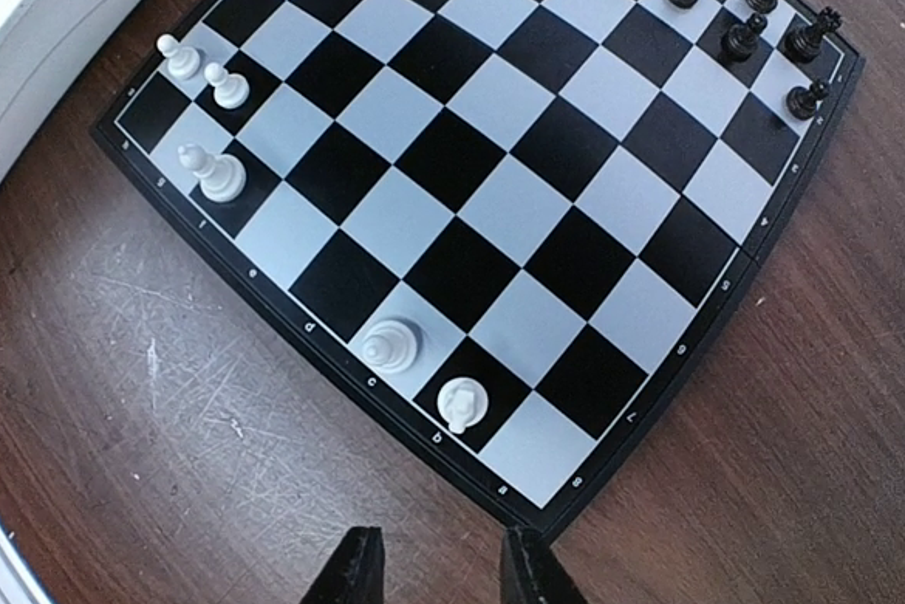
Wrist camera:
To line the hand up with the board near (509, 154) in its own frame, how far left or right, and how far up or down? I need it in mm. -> 27 mm to the right; 50 mm up
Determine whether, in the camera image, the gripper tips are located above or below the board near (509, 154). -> below
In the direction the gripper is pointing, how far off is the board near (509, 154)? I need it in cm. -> approximately 14 cm
